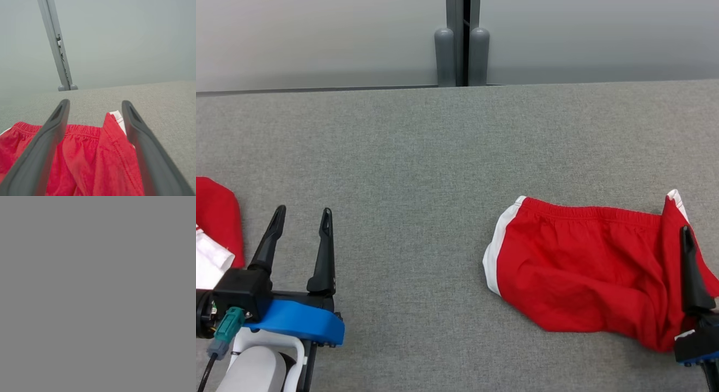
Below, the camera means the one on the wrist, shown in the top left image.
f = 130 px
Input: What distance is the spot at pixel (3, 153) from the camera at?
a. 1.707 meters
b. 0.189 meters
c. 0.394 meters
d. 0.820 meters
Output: b. 0.189 meters
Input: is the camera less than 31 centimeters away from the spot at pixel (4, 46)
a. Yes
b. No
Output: b. No
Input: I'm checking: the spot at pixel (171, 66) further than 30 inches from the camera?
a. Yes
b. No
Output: b. No
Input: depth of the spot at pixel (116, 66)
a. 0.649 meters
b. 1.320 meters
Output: a. 0.649 meters
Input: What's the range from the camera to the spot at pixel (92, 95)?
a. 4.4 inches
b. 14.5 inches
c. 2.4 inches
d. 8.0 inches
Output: b. 14.5 inches
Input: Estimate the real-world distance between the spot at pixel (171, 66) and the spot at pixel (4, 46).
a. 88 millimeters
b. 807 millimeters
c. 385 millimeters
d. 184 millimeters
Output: b. 807 millimeters
